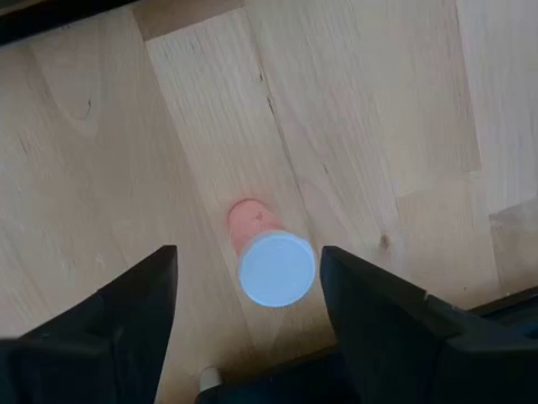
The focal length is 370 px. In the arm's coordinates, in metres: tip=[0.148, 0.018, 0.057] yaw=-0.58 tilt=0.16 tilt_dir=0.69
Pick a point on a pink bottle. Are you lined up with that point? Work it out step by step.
Pink bottle: at (270, 260)
Where the gripper would land: (248, 244)
Offset right in the picture: about 0.008 m
Offset up in the picture: about -0.005 m
Picture right, in the arm's axes = (cos(yaw), sin(yaw)) = (cos(-0.58), sin(-0.58)) = (0.836, -0.548)
Picture up, in the arm's axes = (-sin(yaw), cos(yaw)) = (0.548, 0.836)
Move = offset right * picture right + offset up * picture up = 0.008 * (0.836, -0.548) + (-0.005) * (0.548, 0.836) = (0.004, -0.009) m
Goal = tip + move = (0.148, 0.018) + (0.004, -0.009) = (0.152, 0.009) m
Length of the move = sqrt(0.004^2 + (-0.009)^2) = 0.010 m
Lined up (within 0.02 m)? 0.010 < 0.02, so yes
